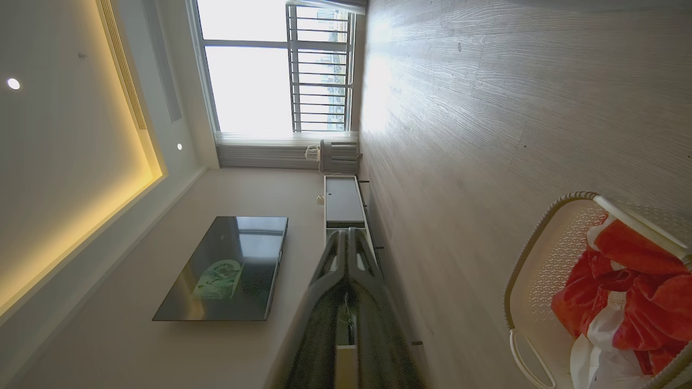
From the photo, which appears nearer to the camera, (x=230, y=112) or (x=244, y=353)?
(x=244, y=353)

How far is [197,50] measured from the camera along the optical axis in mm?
3569

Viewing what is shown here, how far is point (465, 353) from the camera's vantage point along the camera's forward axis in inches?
38.48

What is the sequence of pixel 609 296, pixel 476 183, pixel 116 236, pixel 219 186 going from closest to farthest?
pixel 609 296, pixel 476 183, pixel 116 236, pixel 219 186

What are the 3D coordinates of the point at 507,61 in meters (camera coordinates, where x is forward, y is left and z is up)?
(0.709, -0.437, 0.355)

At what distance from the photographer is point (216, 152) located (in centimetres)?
404.1

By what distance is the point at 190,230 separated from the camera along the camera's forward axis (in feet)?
8.953

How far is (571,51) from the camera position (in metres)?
0.517

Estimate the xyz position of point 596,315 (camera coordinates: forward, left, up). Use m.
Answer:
(0.398, -0.386, -0.187)

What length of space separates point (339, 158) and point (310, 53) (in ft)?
4.858

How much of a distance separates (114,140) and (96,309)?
1.786 m

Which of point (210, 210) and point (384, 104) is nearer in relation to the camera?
point (384, 104)

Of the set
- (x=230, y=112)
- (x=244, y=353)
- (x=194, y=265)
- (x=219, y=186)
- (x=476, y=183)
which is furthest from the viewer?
(x=230, y=112)

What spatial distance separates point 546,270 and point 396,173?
1.496 metres

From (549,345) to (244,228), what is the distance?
252.8 centimetres

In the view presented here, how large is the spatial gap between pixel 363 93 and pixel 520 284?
3366mm

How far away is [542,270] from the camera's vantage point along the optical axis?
1.434 feet

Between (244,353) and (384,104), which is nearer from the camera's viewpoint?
(244,353)

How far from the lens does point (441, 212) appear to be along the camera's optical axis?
115.9 centimetres

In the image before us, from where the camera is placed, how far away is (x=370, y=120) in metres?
2.906

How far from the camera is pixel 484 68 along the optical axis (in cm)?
82.2

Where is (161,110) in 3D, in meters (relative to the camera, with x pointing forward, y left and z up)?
(3.408, 2.363, 1.074)

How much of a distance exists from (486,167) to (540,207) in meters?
0.243
